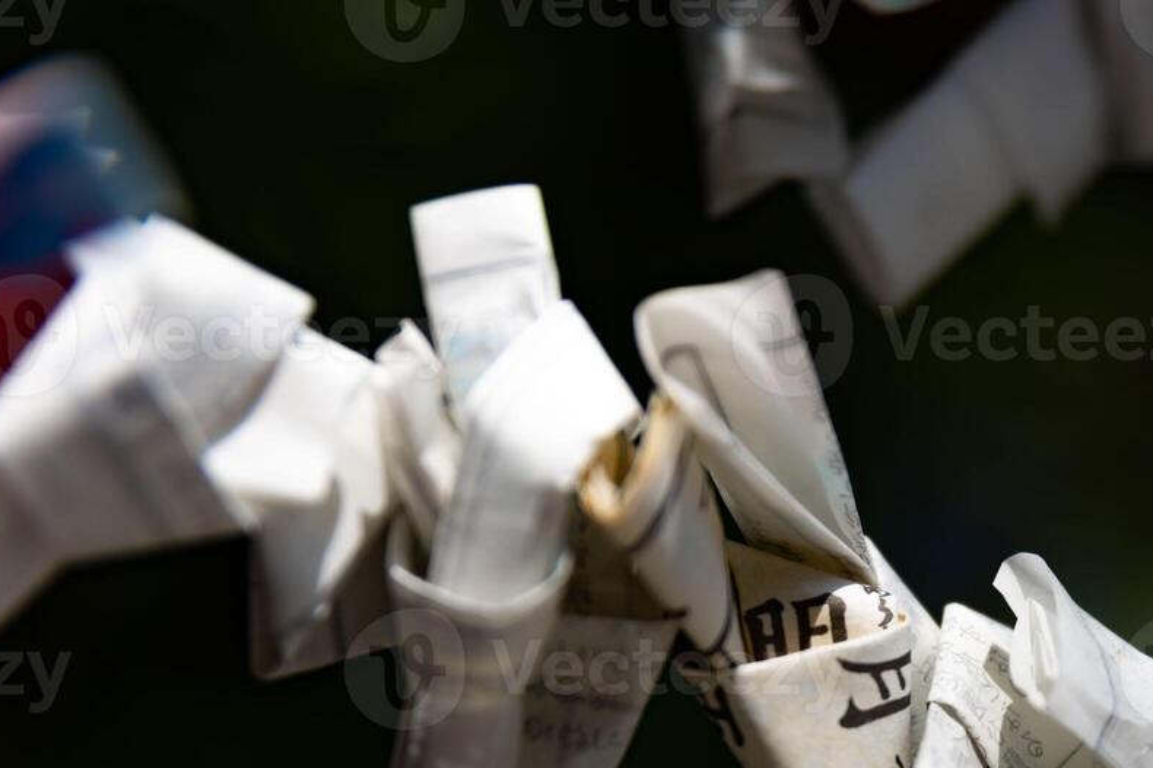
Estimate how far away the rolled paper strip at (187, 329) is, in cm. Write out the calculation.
Opposite edges: (114, 233), (240, 421)
Actual size ≈ 2.3 cm
Size in pixels = √((240 − 114)² + (421 − 233)²) = 226 px
Focal length ≈ 12310 px
Distance from the camera = focal length × actual size / size in pixels = 12310 × 2.3 / 226 = 125.3 cm
